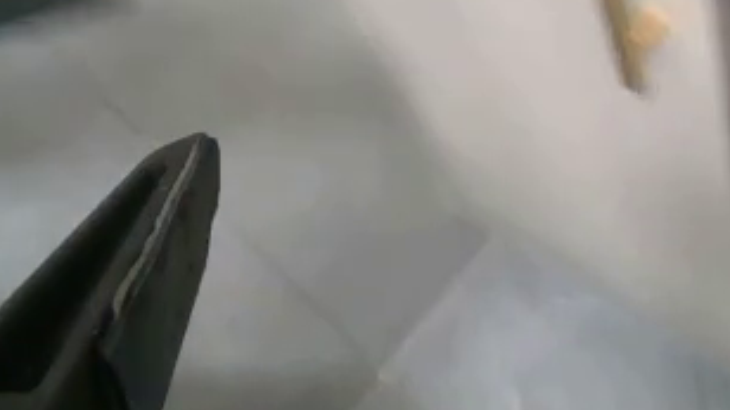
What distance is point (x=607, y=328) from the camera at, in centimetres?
99.3 cm.
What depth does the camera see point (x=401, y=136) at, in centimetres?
87.7 cm.
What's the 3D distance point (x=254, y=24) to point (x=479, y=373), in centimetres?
55.3 cm.
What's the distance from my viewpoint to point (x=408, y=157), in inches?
35.4 in.
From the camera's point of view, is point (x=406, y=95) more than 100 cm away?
No.
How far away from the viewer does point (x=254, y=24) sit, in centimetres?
74.1 cm.
